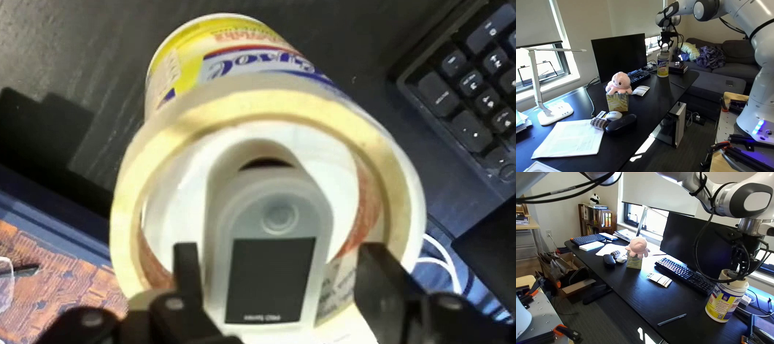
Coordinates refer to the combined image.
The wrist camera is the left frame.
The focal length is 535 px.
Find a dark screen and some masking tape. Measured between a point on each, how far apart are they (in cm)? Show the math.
Dark screen: at (269, 279), depth ≈ 17.1 cm
Masking tape: at (130, 209), depth ≈ 16.7 cm
Gap across the image ≈ 4.9 cm
Depth gap = 17.1 - 16.7 = 0.4 cm
Total distance = √(gap across the image² + depth gap²) = √(4.9² + 0.4²) = 4.9 cm
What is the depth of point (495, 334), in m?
0.120
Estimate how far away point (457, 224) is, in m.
0.446
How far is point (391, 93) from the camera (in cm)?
38.8
